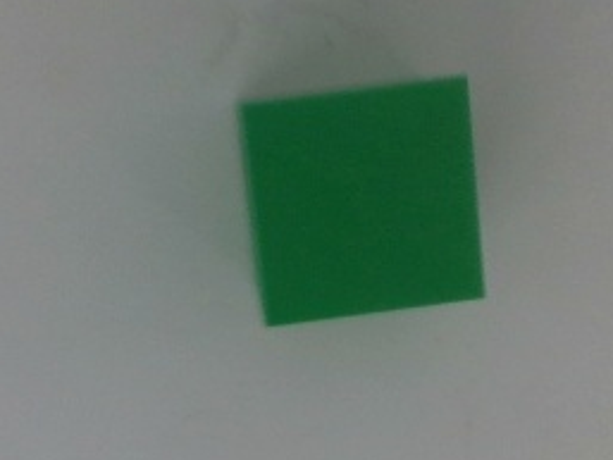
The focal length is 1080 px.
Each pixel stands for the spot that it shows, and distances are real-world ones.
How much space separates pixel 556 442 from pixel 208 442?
93 millimetres

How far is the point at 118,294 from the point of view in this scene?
0.276 metres

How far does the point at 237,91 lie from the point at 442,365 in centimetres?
9.0

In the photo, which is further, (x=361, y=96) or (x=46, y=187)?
(x=46, y=187)

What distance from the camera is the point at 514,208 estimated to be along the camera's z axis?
0.932 ft

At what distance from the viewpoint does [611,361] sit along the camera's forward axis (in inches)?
11.49

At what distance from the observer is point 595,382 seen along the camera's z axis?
292 millimetres

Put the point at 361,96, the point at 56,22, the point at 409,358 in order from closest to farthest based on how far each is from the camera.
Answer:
the point at 361,96 → the point at 56,22 → the point at 409,358

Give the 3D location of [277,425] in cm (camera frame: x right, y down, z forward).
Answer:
(-0.8, 5.2, 28.5)

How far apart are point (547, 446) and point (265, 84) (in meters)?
0.122

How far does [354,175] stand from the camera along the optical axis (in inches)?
8.98

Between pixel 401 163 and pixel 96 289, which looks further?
pixel 96 289

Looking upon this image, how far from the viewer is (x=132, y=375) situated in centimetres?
27.8

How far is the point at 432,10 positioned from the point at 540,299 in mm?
80

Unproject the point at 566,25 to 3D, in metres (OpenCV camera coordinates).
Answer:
(0.065, -0.052, 0.280)

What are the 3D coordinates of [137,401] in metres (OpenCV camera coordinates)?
(-0.044, 0.045, 0.279)

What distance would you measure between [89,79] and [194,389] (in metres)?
0.084

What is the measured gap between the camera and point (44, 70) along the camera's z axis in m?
0.267

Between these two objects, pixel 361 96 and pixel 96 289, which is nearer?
pixel 361 96

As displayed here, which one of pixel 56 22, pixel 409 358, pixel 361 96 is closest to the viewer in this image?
pixel 361 96

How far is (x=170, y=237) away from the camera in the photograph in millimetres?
275

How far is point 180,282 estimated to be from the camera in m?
0.277

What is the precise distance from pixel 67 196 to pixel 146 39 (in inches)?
1.75
